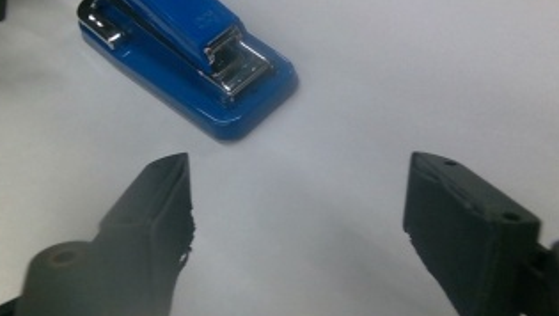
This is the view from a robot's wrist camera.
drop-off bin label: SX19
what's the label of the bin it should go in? SX19
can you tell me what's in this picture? a blue stapler sits on a plain whitish surface, with two dark gripper fingers open in the foreground.
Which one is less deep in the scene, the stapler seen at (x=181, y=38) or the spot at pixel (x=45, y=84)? The nearer one is the stapler seen at (x=181, y=38).
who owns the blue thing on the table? can't tell from the photo
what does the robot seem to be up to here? it looks like the open gripper may be about to pick up the stapler.
